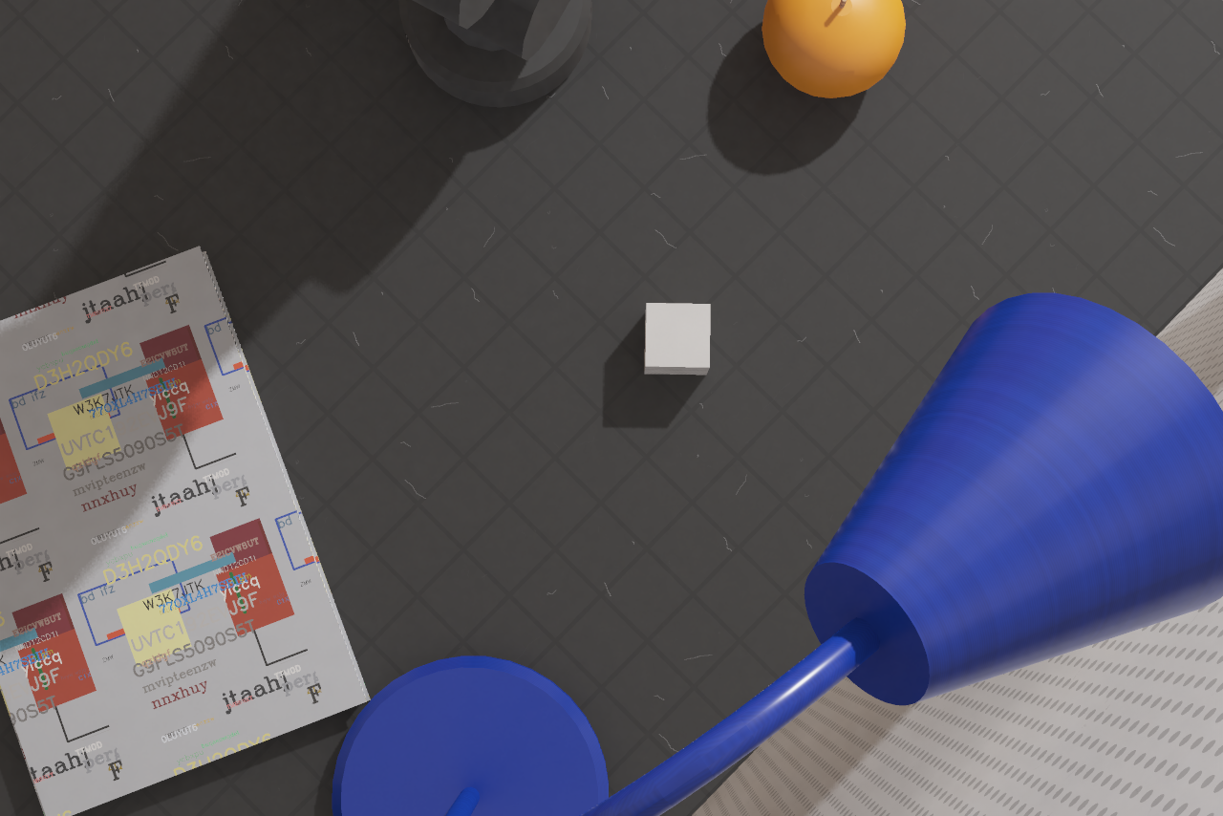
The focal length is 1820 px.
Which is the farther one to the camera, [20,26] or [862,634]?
[20,26]

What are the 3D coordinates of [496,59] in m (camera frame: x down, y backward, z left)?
(-0.167, -0.870, 0.055)

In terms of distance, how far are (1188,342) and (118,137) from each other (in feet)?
3.018

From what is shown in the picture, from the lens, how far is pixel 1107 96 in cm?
90.4

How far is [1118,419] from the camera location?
43.6 centimetres

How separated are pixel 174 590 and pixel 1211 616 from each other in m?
0.474

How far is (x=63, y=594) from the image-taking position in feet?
2.840

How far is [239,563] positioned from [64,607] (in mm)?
85

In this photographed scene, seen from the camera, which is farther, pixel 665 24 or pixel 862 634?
pixel 665 24

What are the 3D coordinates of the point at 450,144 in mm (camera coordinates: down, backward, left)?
(-130, -901, 80)

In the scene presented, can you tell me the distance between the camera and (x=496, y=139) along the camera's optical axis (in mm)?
902

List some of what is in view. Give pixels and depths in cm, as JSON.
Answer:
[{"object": "block", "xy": [676, 338], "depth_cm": 86.1}]

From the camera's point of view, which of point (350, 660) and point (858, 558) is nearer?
point (858, 558)

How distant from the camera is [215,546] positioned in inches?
34.17

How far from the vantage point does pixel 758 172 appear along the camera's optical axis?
2.953ft

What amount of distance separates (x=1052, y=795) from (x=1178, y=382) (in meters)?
0.373

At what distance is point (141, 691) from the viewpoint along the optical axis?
86.1 centimetres

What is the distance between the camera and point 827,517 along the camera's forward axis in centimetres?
88.4
